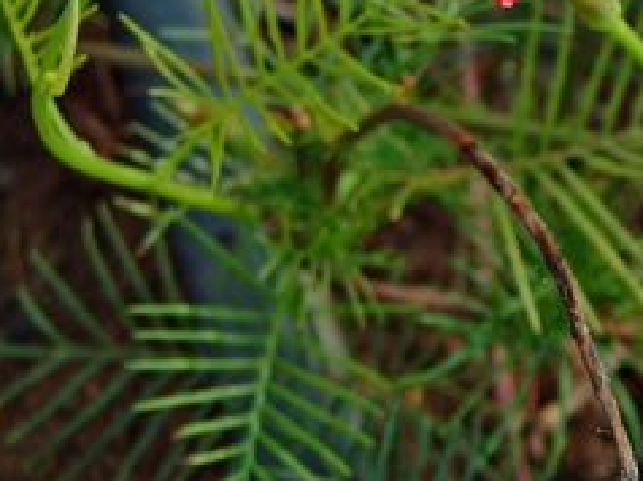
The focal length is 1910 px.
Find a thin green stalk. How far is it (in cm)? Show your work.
Position in the image: (112, 168)
Edges: (31, 112), (249, 217)
Size in pixels = sqrt((249 - 31)^2 + (217 - 112)^2) = 242 px
Real size: about 1.6 cm
Depth = focal length * real size / size in pixels = 1910 * 1.6 / 242 = 12.6 cm
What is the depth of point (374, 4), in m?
0.141
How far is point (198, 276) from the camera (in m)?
0.172
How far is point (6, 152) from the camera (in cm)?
18.1
